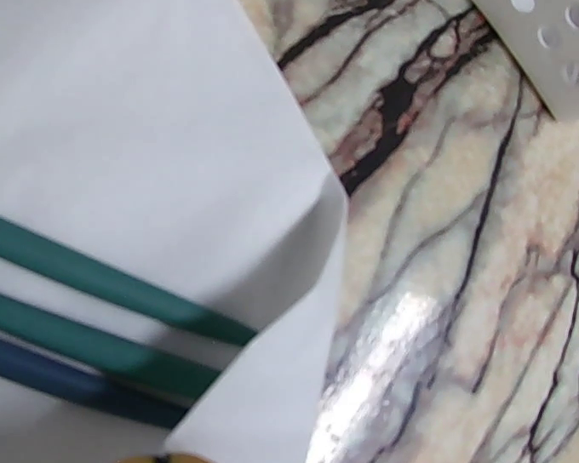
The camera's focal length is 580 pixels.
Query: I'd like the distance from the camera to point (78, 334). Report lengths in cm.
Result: 11.5cm
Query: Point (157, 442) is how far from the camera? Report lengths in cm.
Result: 12.1cm
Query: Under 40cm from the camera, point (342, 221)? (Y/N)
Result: Y
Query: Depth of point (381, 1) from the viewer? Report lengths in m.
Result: 0.171m
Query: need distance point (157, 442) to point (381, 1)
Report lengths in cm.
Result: 14.4cm
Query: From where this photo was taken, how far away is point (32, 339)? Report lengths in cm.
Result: 11.2cm
